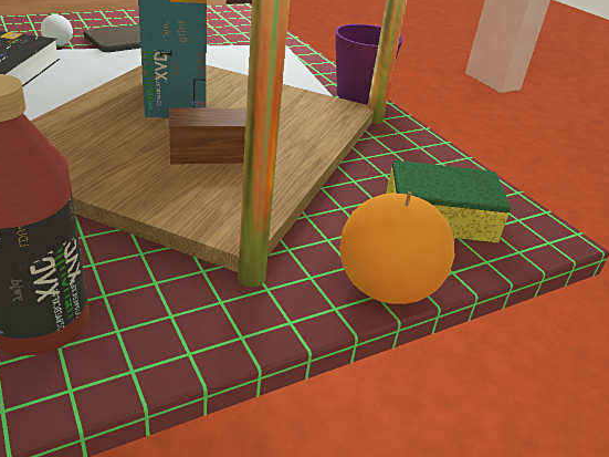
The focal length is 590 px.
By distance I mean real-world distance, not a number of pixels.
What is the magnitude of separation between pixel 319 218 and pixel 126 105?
0.254 m

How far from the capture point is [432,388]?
1.528 meters

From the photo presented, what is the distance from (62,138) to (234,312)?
263 mm

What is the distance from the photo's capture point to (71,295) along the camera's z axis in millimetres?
351

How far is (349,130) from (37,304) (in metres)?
0.374

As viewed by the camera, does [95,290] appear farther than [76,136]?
No

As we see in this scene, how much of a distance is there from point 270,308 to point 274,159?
0.107m

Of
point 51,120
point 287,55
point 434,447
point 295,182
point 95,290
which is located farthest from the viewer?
point 434,447

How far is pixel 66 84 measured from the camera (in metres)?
0.671

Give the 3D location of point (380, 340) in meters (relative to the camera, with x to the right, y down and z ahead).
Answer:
(0.053, 0.078, 0.413)

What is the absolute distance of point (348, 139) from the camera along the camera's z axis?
594 millimetres

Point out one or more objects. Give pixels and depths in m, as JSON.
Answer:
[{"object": "bottle", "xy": [16, 221], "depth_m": 0.299}, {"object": "sponge", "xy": [457, 197], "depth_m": 0.485}, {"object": "cup", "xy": [356, 60], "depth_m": 0.676}, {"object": "ball", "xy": [56, 29], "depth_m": 0.746}]

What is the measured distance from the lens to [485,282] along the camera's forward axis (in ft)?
1.506

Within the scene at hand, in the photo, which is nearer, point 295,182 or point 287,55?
point 295,182

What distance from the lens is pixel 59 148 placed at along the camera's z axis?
0.522 meters

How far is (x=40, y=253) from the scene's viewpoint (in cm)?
31.7

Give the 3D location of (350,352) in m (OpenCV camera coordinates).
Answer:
(0.032, 0.085, 0.404)

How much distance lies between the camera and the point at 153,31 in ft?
1.771
